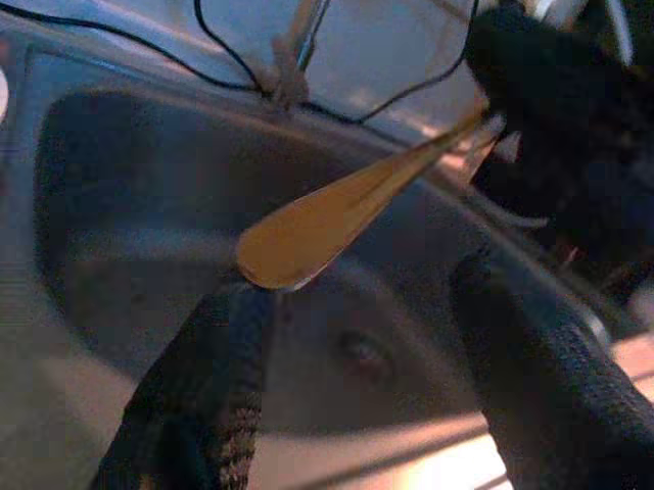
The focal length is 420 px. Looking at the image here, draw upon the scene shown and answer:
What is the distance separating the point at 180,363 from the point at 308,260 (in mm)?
34

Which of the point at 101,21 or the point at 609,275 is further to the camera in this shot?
the point at 609,275

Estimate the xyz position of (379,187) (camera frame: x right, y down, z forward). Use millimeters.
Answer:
(13, -15, 106)

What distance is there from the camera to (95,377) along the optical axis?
0.130 metres

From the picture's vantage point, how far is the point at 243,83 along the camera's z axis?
472mm

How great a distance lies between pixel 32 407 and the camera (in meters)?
0.114

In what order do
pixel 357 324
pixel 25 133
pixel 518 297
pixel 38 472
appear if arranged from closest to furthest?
pixel 518 297, pixel 38 472, pixel 25 133, pixel 357 324

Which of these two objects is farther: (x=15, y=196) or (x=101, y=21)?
(x=101, y=21)

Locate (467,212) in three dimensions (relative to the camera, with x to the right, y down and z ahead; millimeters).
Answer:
(177, -42, 528)

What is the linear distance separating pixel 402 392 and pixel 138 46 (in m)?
0.471

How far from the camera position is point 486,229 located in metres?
0.512

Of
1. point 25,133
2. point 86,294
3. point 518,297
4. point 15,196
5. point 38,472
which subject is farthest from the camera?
point 86,294

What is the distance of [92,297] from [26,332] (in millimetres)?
248

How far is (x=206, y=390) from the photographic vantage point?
0.200ft

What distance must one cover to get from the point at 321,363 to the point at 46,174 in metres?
0.334

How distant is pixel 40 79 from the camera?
291 mm

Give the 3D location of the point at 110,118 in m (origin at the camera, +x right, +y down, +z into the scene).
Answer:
(-0.179, -0.104, 0.339)

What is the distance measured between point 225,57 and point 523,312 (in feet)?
1.522

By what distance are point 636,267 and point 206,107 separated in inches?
19.40

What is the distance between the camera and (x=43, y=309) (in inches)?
5.61

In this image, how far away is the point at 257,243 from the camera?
0.088m

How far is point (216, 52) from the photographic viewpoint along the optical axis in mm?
447

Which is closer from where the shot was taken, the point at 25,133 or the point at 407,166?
the point at 407,166
